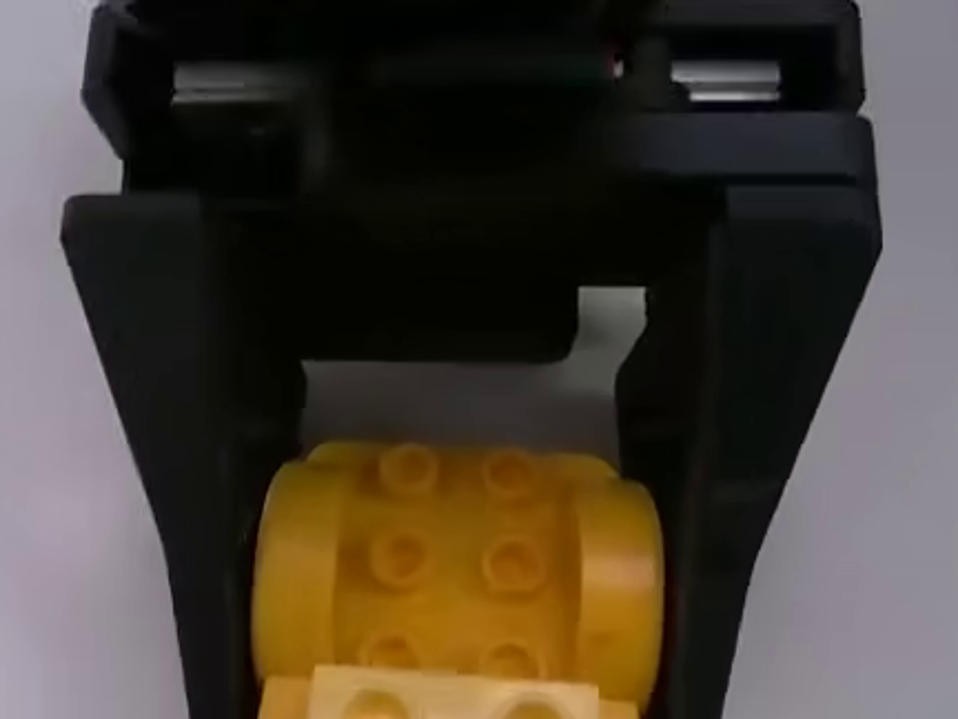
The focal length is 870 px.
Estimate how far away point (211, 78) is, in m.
0.109
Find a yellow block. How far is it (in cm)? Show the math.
Location: (477, 562)
Edges: (258, 556), (661, 584)
Size in the image = √((661 - 258)² + (584 - 556)²) = 404 px
Physical size ≈ 5.1 cm
Depth = focal length · physical size / size in the image = 870 · 5.1 / 404 = 11.0 cm
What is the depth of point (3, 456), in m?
0.169
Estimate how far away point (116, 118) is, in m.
0.106
